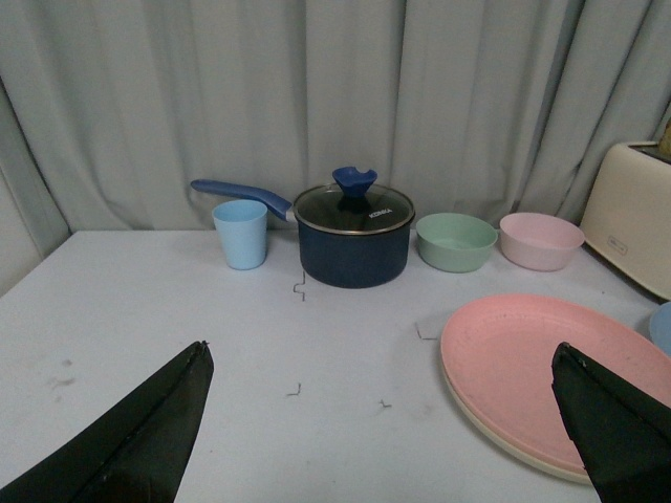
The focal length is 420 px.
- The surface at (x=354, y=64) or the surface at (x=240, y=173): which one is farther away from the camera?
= surface at (x=240, y=173)
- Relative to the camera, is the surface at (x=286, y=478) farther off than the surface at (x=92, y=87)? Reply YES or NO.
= NO
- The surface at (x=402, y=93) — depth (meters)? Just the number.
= 0.559
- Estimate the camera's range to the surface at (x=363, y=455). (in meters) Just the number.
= 0.358
